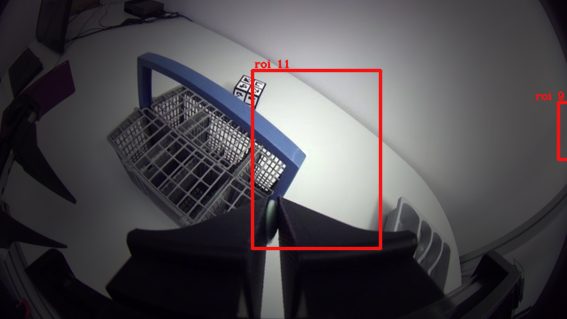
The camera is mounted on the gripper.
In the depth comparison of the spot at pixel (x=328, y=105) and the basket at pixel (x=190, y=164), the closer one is the basket at pixel (x=190, y=164).
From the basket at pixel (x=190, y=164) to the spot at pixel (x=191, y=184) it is 0.024 m.
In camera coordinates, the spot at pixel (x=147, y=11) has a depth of 0.596 m.
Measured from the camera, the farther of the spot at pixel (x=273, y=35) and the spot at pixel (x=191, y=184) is the spot at pixel (x=273, y=35).
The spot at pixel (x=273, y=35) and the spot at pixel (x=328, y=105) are 0.297 m apart.
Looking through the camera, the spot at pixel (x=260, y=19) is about 0.576 m away.
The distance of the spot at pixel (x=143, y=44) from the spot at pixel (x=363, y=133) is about 0.782 m.
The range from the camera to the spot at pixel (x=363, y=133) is 0.587 m.
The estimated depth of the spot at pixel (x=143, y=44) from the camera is 0.503 m.
